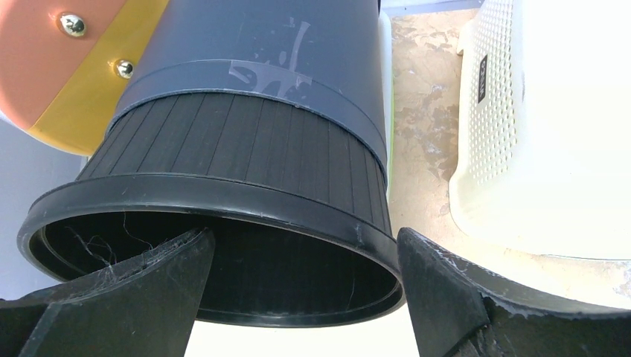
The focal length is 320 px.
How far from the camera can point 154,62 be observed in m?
0.191

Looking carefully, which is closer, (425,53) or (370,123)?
(370,123)

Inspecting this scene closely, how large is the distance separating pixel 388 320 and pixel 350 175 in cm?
32.3

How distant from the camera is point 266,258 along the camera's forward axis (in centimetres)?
33.0

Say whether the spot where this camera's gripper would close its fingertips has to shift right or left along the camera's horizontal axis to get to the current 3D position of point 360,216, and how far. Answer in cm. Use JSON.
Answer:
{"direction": "right", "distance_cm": 2.6}

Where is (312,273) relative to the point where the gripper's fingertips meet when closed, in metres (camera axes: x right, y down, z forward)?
(0.000, 0.066, 0.166)

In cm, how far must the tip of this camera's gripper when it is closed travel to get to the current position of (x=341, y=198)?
2.4

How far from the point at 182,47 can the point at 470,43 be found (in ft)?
1.420

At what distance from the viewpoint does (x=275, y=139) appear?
0.157m

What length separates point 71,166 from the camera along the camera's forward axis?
504mm

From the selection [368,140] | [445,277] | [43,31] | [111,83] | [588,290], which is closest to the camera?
[445,277]

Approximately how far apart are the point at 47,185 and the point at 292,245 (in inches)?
15.77

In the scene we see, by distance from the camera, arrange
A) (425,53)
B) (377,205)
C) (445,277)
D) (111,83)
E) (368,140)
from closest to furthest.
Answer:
1. (445,277)
2. (377,205)
3. (368,140)
4. (111,83)
5. (425,53)

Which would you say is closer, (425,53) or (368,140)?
(368,140)

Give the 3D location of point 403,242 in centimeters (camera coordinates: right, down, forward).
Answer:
(3.6, 2.6, 13.7)

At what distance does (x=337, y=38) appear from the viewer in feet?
0.735

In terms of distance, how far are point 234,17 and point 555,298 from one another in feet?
0.695

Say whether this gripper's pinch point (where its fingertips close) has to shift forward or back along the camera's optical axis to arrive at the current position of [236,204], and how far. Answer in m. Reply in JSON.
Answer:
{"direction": "back", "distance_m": 0.025}

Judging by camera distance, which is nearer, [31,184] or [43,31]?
[43,31]

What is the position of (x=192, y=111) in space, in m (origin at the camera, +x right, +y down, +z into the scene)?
(-0.064, -0.036, 0.161)

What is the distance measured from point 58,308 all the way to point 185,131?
104mm

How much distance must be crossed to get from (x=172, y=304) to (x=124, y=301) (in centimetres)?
2.8

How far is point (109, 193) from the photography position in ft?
0.405

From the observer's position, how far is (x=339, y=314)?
11.33 inches

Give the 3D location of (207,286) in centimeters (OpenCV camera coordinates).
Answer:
(-10.7, 10.0, 30.6)

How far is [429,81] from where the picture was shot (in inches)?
19.74

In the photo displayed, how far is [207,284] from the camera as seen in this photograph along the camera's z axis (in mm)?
307
